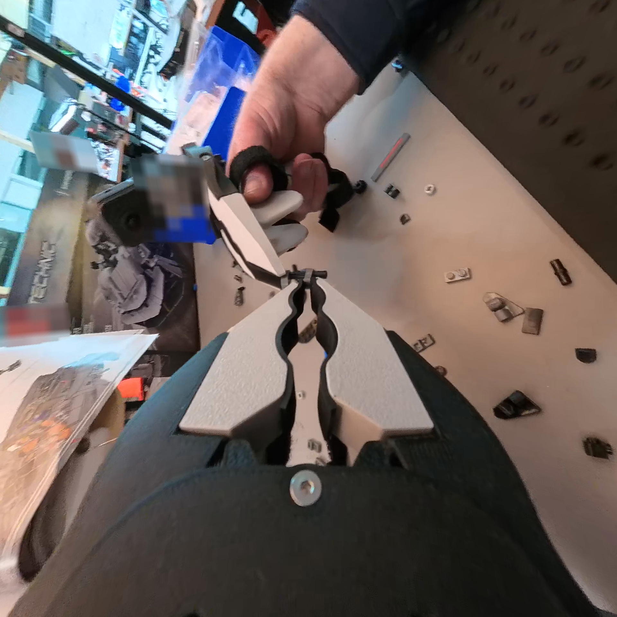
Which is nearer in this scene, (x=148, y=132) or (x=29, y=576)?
(x=29, y=576)

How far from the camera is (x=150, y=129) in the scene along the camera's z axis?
10.092 ft

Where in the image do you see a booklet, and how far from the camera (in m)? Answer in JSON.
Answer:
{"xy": [60, 384], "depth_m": 0.254}

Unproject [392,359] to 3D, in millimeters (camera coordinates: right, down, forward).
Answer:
(27, 16, 83)

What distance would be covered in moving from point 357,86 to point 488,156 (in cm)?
12.7

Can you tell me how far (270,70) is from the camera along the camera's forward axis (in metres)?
0.208

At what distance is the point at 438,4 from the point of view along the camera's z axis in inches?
8.15

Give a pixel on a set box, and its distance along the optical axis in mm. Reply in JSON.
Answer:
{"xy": [133, 283], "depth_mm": 479}

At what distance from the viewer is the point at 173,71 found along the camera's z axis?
1.312m

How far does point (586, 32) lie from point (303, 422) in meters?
0.356

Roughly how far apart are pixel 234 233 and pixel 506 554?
0.564 feet

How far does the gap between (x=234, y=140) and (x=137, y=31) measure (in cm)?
608.0

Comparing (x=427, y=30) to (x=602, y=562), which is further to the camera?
(x=427, y=30)

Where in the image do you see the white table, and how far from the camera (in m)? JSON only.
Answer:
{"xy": [384, 254], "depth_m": 0.247}

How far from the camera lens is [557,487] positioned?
0.473 ft

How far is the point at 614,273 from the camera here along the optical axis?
137 mm

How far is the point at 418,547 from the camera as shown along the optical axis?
0.042 meters

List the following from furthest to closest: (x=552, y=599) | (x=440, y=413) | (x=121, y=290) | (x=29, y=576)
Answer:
(x=121, y=290) → (x=29, y=576) → (x=440, y=413) → (x=552, y=599)

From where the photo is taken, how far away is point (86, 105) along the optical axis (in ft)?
7.733

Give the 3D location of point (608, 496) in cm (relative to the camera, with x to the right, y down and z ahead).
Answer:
(15.2, 9.5, 13.1)

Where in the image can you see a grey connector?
(308, 273)
